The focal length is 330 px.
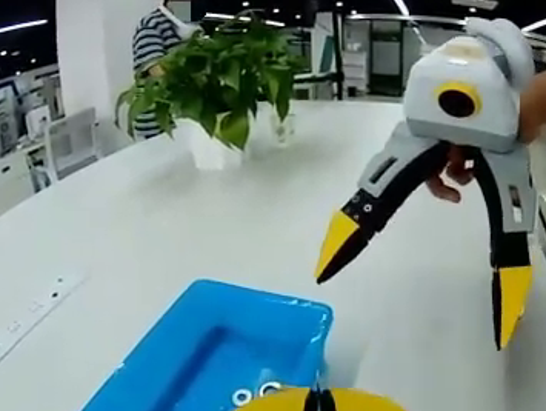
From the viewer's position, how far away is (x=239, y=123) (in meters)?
0.606

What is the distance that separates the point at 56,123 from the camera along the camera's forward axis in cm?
195.2

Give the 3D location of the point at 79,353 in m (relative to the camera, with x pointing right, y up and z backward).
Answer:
(-0.201, -0.138, -0.260)

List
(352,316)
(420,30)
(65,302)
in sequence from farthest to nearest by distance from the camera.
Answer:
(420,30), (65,302), (352,316)

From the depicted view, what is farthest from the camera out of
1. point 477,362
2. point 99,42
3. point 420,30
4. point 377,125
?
point 420,30

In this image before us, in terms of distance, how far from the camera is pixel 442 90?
160 mm

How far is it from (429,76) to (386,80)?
6.296 m

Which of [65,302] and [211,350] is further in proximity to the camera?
[65,302]

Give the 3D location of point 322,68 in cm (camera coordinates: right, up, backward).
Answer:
(28.0, 85.6, -188.1)

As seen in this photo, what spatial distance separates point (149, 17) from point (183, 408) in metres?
1.594

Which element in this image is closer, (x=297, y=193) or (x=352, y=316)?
(x=352, y=316)

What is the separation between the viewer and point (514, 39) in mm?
136

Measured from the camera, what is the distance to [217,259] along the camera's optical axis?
0.394m

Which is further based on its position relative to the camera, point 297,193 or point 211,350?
point 297,193

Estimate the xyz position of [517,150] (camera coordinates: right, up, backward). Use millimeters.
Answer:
(162, 43, -172)

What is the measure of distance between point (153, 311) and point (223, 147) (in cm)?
44.4

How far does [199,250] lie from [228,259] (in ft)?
0.162

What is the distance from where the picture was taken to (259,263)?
1.237 ft

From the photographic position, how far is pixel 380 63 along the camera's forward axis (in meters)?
5.558

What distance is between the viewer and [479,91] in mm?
146

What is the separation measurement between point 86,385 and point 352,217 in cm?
27.0

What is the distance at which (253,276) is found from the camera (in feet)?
1.162
